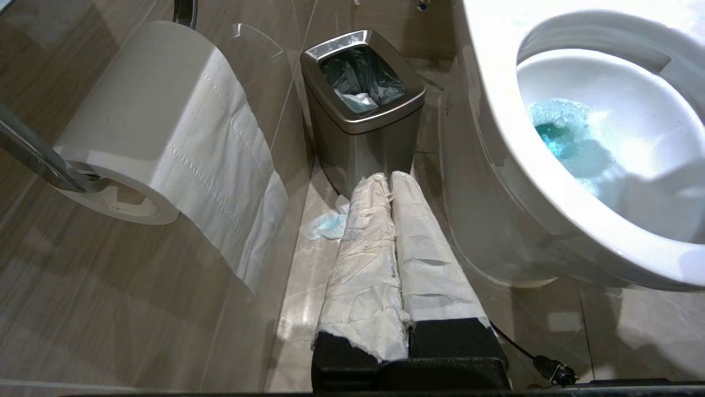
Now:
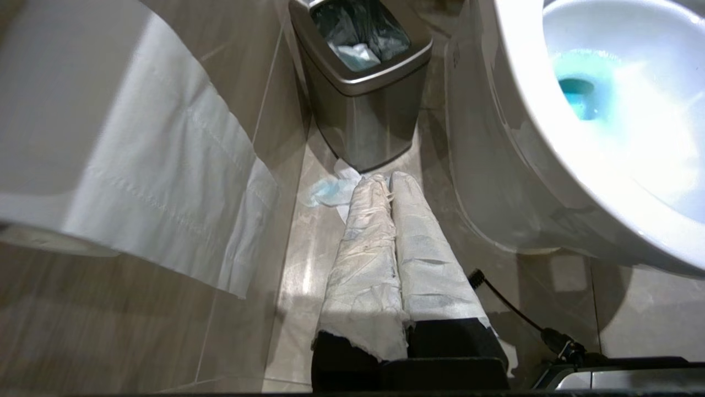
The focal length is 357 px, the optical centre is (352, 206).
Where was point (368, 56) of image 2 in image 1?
[368, 102]
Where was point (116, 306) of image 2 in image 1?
[143, 296]
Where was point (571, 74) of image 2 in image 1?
[547, 120]
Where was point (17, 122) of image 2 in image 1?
[125, 111]
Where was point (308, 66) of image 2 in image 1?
[315, 110]
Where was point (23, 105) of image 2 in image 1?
[129, 101]
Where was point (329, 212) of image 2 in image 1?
[329, 244]
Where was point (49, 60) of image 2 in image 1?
[146, 73]
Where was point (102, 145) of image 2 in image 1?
[176, 132]
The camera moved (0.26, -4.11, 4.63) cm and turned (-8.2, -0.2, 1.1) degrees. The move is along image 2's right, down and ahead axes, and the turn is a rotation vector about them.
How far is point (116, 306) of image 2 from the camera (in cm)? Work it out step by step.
In image 1: (143, 296)
Lens distortion: small
Without the rotation = (143, 296) rotated by (8.2, 0.2, -1.1) degrees = (151, 247)
Parallax in y = 247 - 306 = -59 px
Pixels from centre = 247 - 206 = 41 px
Depth = (focal length · move down - pixels from centre · move ahead) / parallax = (357 · (-4.11) - 41 · 4.63) / (-59) = (-1467.27 - 189.83) / (-59) = -1657.1 / (-59) = 28.1 cm
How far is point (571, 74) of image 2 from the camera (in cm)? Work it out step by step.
In image 1: (547, 120)
Lens distortion: small
Without the rotation = (547, 120) rotated by (8.2, 0.2, -1.1) degrees = (556, 59)
Parallax in x = 556 - 571 = -15 px
Pixels from centre = 556 - 352 = 204 px
Depth = (focal length · move right - pixels from centre · move ahead) / parallax = (357 · 0.26 - 204 · 4.63) / (-15) = (92.82 - 944.52) / (-15) = -851.7 / (-15) = 56.8 cm
